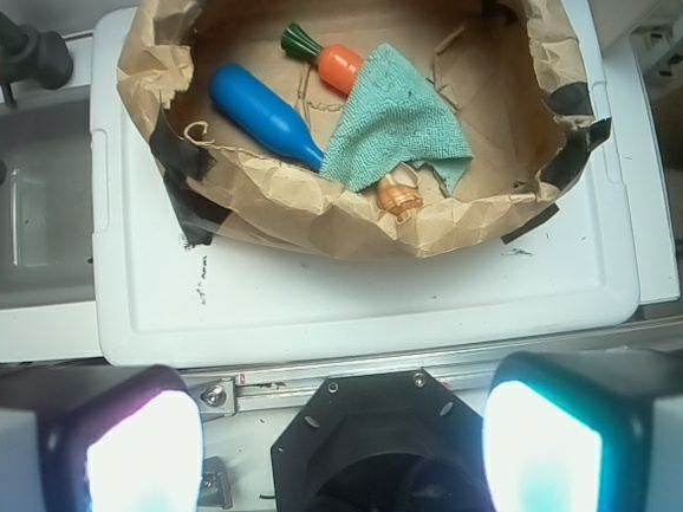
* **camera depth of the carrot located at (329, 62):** 0.293 metres
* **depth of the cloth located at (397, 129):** 0.277 metres
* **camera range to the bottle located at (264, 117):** 0.277 metres
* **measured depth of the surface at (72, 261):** 0.314 metres
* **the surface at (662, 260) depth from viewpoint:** 0.299 metres
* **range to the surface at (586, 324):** 0.295 metres
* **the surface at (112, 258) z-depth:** 0.292 metres
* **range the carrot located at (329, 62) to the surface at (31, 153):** 0.274 metres
